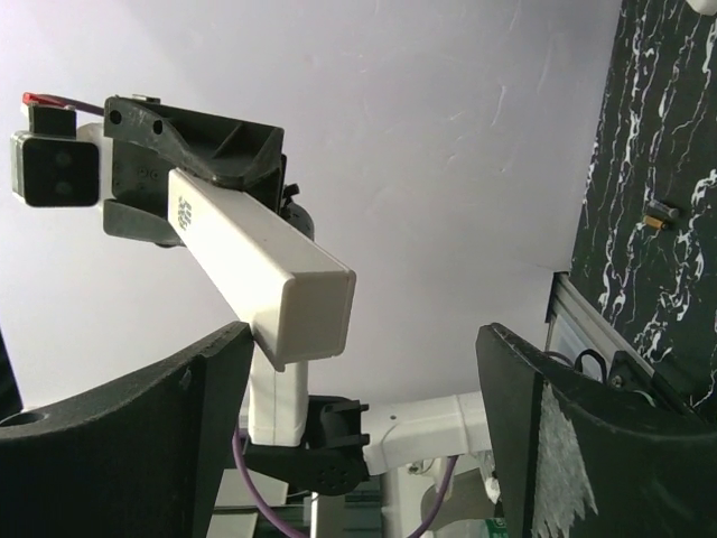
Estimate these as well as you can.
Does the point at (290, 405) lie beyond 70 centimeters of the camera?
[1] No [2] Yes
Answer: 1
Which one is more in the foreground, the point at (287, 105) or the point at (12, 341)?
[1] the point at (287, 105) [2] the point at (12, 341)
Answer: 1
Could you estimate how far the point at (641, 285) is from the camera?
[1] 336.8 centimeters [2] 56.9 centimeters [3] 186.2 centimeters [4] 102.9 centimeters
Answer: 2
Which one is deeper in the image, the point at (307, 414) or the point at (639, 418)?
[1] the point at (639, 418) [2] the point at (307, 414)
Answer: 2
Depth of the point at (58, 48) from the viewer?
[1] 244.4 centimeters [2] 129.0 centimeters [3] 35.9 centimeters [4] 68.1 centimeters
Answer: 4
